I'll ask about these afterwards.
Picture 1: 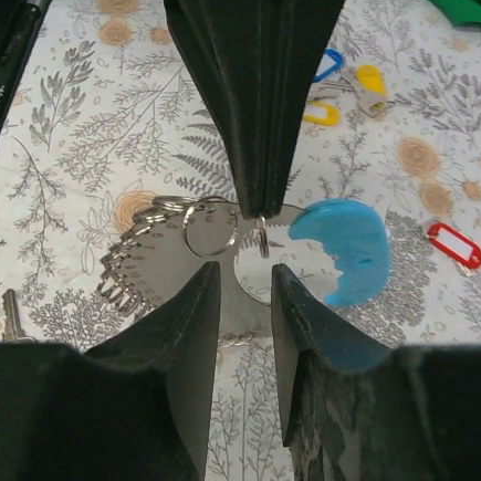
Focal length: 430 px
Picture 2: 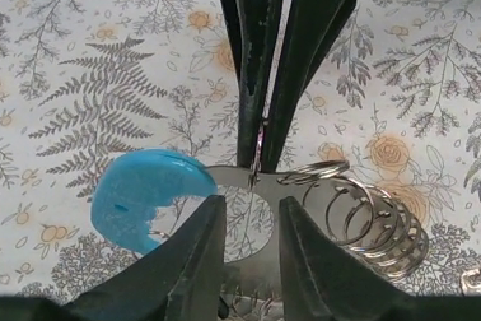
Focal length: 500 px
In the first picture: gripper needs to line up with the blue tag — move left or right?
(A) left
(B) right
(B)

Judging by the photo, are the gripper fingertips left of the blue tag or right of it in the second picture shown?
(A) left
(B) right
(B)

